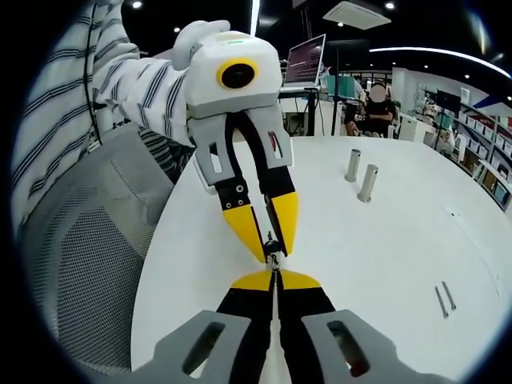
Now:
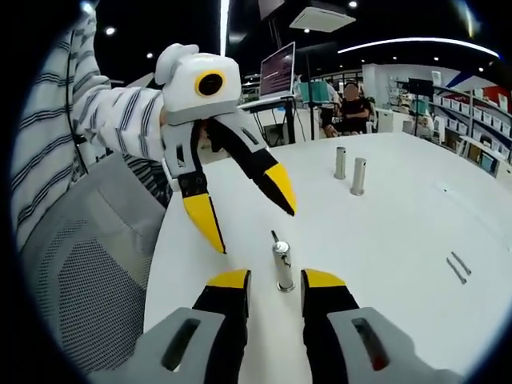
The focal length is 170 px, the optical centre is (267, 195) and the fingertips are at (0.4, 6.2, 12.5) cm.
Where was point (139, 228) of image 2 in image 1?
[146, 199]
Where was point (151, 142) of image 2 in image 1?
[176, 125]
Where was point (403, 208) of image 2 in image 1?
[407, 224]
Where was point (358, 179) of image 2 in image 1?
[367, 186]
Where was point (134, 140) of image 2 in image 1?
[158, 119]
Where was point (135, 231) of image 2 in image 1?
[141, 202]
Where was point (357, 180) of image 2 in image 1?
[366, 186]
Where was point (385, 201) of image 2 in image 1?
[390, 213]
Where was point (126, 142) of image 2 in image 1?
[148, 120]
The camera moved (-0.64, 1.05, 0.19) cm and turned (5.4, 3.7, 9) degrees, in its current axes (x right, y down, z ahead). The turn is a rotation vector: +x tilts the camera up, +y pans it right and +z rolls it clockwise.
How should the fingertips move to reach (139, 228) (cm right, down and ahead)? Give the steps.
Same point in image 1: (146, 199)
Lens distortion: too large to triangulate
Depth by eye ≈ 24.3 cm
Right of the camera ≈ -23.6 cm
Down from the camera ≈ 6.0 cm
From the fingertips = (right, down, depth) − fingertips = (-23.6, 6.0, 24.3) − (0.4, 6.2, 12.5) = (-24.0, -0.2, 11.8) cm
Between the fingers? no
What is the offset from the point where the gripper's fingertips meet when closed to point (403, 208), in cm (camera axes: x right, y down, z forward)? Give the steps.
Same point in image 1: (407, 224)
Lens distortion: too large to triangulate
Depth by eye ≈ 21.7 cm
Right of the camera ≈ 22.9 cm
Down from the camera ≈ 2.1 cm
From the fingertips = (right, down, depth) − fingertips = (22.9, 2.1, 21.7) − (0.4, 6.2, 12.5) = (22.5, -4.1, 9.2) cm
Between the fingers? no
